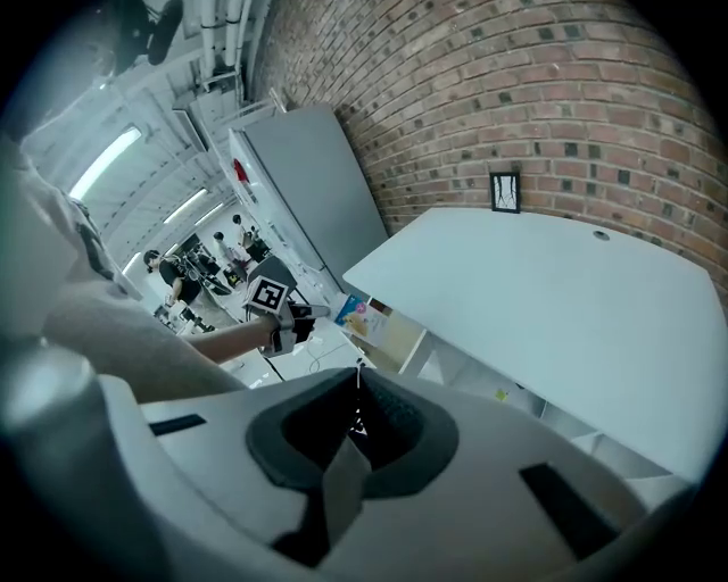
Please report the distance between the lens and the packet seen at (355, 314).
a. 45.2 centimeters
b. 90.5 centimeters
a.
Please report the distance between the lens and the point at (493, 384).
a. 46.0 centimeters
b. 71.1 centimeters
b.
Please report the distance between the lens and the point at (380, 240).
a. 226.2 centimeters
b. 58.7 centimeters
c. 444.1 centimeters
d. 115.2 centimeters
d.
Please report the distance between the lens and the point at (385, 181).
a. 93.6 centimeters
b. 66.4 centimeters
a.
